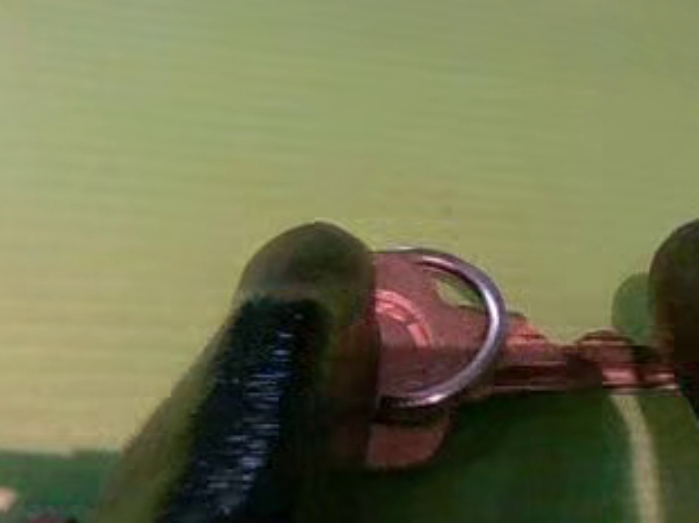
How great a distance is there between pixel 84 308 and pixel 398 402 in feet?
0.120

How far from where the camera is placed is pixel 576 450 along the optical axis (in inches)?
4.26

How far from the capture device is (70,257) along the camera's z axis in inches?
4.29

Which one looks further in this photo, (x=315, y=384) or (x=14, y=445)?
(x=14, y=445)

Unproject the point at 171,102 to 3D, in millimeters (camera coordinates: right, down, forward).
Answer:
(-23, -21, 121)

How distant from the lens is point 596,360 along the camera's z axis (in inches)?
4.42

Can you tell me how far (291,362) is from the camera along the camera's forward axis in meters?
0.072

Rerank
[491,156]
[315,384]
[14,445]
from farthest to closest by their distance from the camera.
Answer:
[491,156]
[14,445]
[315,384]

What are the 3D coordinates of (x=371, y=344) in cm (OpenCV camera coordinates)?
(0.3, 0.9, 10.0)

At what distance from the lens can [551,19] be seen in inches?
5.50

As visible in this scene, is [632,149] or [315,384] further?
[632,149]

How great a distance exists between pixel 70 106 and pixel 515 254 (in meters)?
0.059

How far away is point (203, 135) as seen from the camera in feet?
0.392

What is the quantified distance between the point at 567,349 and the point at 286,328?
0.049 metres

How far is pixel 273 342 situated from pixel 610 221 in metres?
0.061

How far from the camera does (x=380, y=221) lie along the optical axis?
114 millimetres

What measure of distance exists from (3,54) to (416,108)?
0.177 feet

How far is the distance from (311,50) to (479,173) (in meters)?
0.030

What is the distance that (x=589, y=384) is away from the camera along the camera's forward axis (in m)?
0.113

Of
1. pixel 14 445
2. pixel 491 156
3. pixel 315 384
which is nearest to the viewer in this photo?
pixel 315 384

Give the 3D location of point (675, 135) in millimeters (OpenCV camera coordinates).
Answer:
(49, -19, 131)

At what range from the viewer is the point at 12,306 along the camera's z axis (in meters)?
0.105
